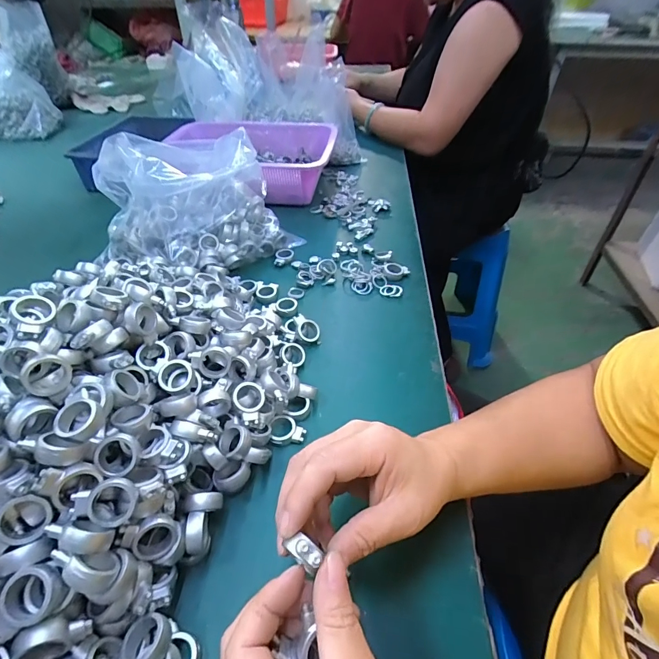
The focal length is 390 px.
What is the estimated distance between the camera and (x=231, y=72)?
30.16 inches

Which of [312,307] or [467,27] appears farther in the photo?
[467,27]

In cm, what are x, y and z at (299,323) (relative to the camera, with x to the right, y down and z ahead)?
(-3.2, -0.6, 41.7)

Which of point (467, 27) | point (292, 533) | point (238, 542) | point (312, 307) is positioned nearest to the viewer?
point (292, 533)

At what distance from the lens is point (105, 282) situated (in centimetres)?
36.2

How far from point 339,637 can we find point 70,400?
204 mm

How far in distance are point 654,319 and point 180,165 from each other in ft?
4.96

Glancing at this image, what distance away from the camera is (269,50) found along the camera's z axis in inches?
48.54

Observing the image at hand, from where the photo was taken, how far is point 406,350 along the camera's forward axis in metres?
0.41

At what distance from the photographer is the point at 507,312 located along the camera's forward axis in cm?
142.6

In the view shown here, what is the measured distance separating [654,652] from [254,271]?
48.2 cm

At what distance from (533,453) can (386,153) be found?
2.251 ft

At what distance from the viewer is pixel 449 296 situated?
1451mm

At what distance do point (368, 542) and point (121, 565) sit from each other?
0.14m

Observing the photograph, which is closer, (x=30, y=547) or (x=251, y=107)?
(x=30, y=547)

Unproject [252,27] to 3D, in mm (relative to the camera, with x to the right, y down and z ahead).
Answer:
(-317, -1238, 1582)

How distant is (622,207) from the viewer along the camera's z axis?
1.52 m

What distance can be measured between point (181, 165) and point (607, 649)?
634 millimetres

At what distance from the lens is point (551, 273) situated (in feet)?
5.22

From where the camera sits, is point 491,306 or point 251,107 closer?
point 251,107

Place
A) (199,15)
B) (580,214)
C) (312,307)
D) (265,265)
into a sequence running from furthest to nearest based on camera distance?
(580,214), (199,15), (265,265), (312,307)

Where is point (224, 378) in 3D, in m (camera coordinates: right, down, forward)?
(-0.086, 0.041, 0.317)

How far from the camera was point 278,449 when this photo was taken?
1.080ft
